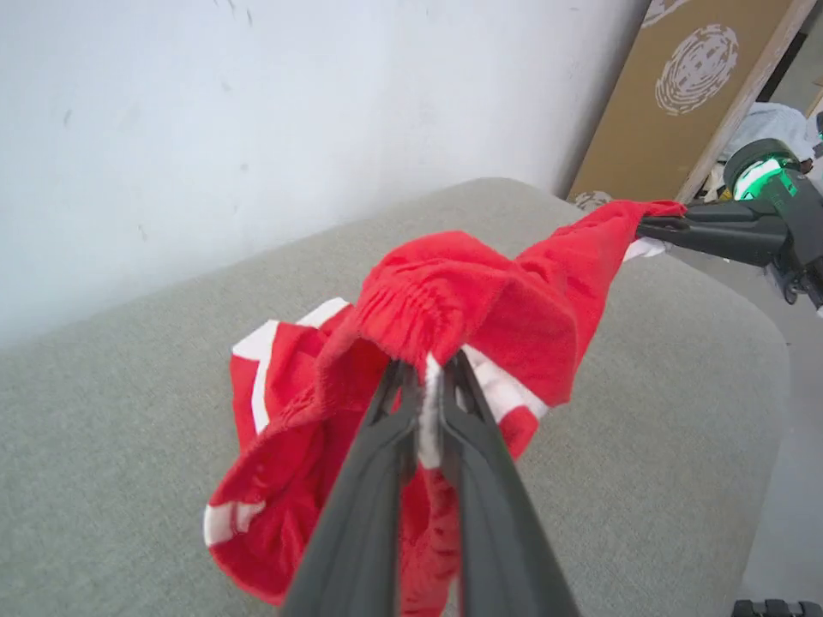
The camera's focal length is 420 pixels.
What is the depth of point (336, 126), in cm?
56.6
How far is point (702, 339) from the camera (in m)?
0.429
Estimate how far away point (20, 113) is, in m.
0.313
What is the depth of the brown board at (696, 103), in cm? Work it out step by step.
Real span ≈ 27.3 cm
Edge pixels: (627, 60), (735, 127)
Span in pixels = √((735 − 627)² + (127 − 60)²) = 127 px
Distance = focal length × real span / span in pixels = 420 × 27.3 / 127 = 90.3 cm
